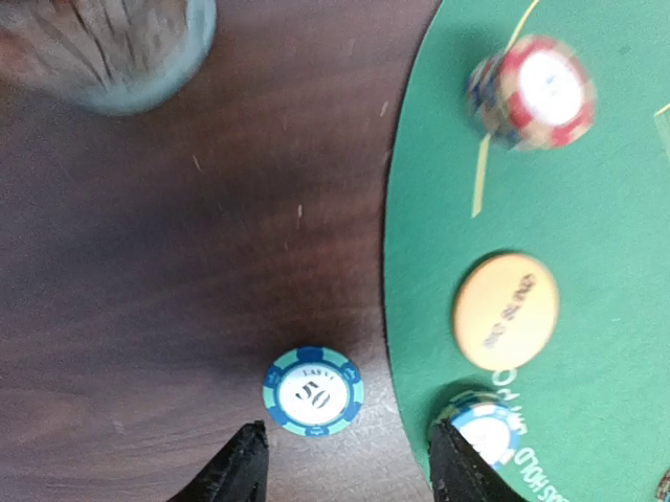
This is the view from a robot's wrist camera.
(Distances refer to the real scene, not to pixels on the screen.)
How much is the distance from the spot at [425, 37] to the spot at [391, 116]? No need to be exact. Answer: 4 cm.
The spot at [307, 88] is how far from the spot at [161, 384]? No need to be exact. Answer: 13 cm.
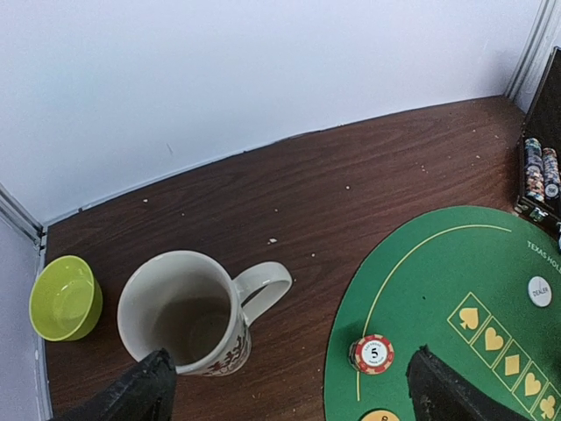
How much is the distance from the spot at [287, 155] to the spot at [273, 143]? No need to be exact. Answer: 4 cm.
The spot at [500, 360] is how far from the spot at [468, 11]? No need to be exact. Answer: 59 cm.
